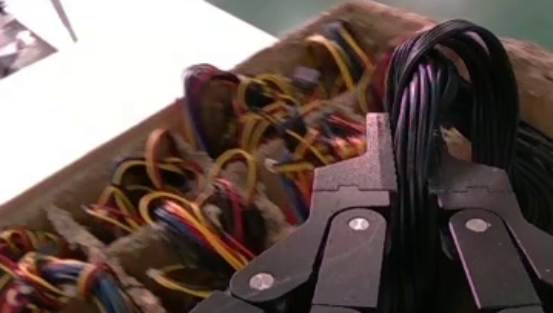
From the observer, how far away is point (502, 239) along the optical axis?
10.8 cm

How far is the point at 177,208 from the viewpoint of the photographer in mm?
377

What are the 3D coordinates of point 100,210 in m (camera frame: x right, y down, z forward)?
(-0.105, 0.032, 0.426)

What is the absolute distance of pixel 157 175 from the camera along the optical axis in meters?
0.446

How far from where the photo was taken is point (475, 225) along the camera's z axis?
0.372ft

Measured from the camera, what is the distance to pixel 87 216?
1.519 feet

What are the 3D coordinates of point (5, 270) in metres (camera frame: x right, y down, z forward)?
(-0.152, 0.064, 0.406)

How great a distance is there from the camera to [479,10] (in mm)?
2402

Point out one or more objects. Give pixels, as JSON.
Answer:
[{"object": "black cables", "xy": [452, 87]}]

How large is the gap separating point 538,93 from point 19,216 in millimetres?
346

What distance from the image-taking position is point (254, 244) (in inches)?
16.04

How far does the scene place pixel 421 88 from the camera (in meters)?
0.140

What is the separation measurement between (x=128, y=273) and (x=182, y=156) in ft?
0.328
